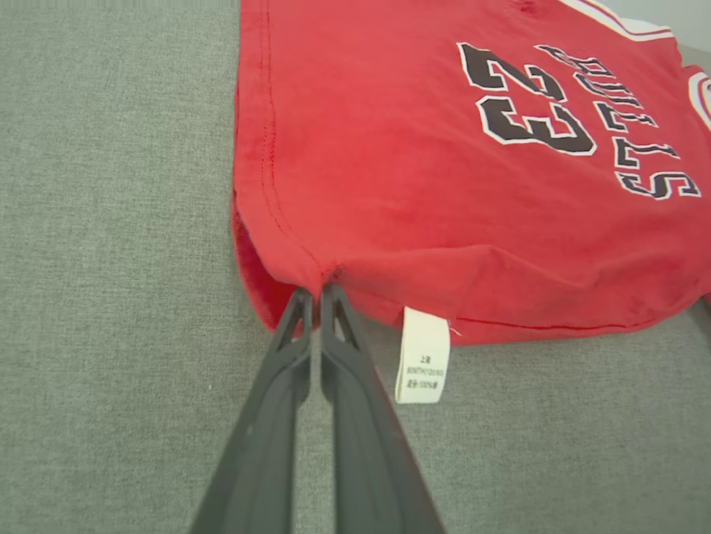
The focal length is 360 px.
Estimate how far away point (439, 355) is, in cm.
12.8
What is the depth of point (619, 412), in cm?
16.8
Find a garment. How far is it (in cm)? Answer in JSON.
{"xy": [500, 172], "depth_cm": 19.6}
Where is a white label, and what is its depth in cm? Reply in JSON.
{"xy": [423, 354], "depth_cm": 12.6}
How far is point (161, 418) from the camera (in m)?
0.136
